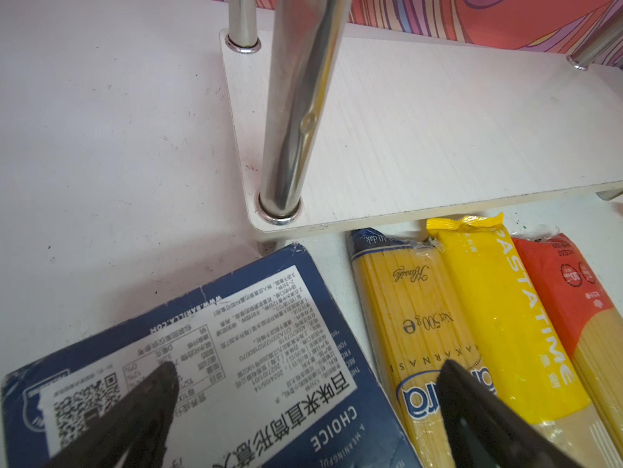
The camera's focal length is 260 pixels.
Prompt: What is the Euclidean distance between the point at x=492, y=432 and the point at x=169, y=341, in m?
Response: about 0.120 meters

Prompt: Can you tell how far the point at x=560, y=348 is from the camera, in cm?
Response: about 22.2 centimeters

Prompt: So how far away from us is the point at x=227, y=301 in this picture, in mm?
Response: about 131 millimeters

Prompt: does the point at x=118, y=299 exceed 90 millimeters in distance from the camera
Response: yes

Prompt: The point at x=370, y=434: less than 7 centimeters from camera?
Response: no

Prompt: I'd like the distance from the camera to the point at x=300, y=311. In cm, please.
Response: about 13.9 centimeters

